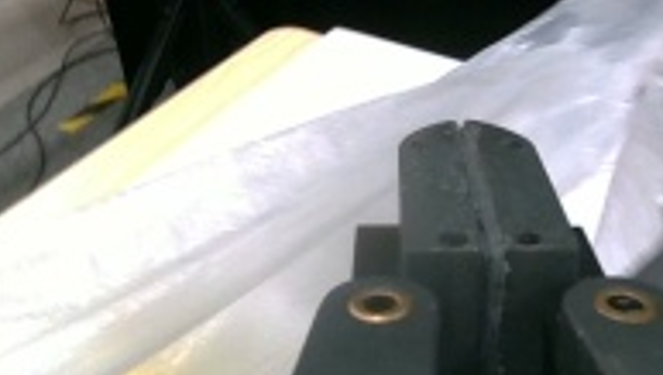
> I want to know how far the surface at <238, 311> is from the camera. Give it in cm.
40.1 cm
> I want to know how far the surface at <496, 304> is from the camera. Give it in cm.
8.3 cm
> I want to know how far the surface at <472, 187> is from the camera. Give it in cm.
9.9 cm
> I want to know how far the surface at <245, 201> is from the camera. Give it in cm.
45.4 cm
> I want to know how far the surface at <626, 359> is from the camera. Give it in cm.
6.6 cm
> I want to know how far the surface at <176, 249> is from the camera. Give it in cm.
42.6 cm
